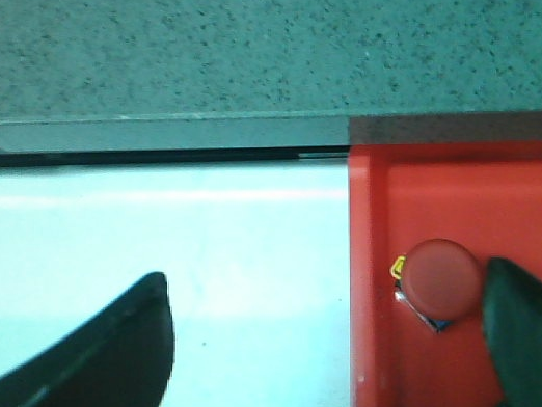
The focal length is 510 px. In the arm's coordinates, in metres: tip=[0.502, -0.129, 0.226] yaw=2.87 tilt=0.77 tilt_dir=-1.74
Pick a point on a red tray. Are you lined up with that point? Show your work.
Red tray: at (534, 198)
Going straight down, the gripper lands at: (366, 352)
Gap right in the picture ≈ 0.109 m
Gap up in the picture ≈ 0.090 m
Picture right, in the arm's axes = (cos(yaw), sin(yaw)) = (cos(2.87), sin(2.87)) = (-0.963, 0.268)
Picture up, in the arm's axes = (-sin(yaw), cos(yaw)) = (-0.268, -0.963)
Move = gap right × picture right + gap up × picture up = 0.109 × (-0.963, 0.268) + 0.090 × (-0.268, -0.963) = (-0.129, -0.057) m
Target = tip + move = (0.502, -0.129) + (-0.129, -0.057) = (0.373, -0.186) m
Length of the move = √((-0.129)² + (-0.057)²) = 0.141 m
Lined up (within 0.02 m)? 0.141 ≥ 0.02, so no
